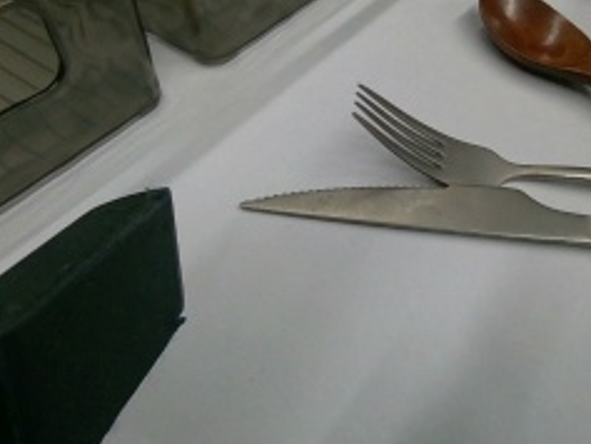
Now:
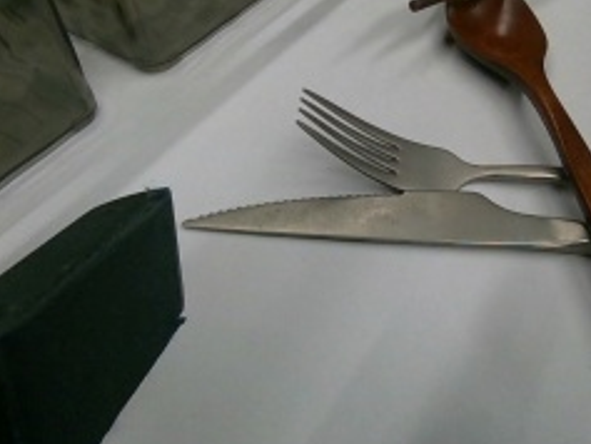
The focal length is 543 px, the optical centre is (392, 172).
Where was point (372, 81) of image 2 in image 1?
[418, 81]
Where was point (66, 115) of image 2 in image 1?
[133, 101]
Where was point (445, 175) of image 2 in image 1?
[487, 172]
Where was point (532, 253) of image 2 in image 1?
[570, 249]
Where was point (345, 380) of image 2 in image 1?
[391, 356]
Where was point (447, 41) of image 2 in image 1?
[492, 46]
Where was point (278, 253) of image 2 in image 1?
[329, 236]
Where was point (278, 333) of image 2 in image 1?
[329, 309]
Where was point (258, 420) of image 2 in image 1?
[310, 387]
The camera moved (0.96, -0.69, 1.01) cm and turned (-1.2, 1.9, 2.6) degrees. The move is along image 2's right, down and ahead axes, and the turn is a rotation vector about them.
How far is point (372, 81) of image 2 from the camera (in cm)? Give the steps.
In image 1: (418, 81)
Lens distortion: small
With the camera's turn undone = (418, 81) rotated by (1.2, -1.9, -2.6) degrees = (396, 69)
Shift in x = 396 - 372 = 24 px
Pixels from centre = 396 - 392 = 4 px
Depth = (focal length * move right - pixels from centre * move ahead) / shift = (543 * 0.96 - 4 * 1.01) / 24 = (521.28 - 4.04) / 24 = 517.24 / 24 = 21.6 cm
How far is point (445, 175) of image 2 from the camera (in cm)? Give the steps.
In image 1: (487, 172)
Lens distortion: small
With the camera's turn undone = (487, 172) rotated by (1.2, -1.9, -2.6) degrees = (468, 157)
Shift in x = 468 - 445 = 23 px
Pixels from centre = 468 - 392 = 76 px
Depth = (focal length * move right - pixels from centre * move ahead) / shift = (543 * 0.96 - 76 * 1.01) / 23 = (521.28 - 76.76) / 23 = 444.52 / 23 = 19.3 cm
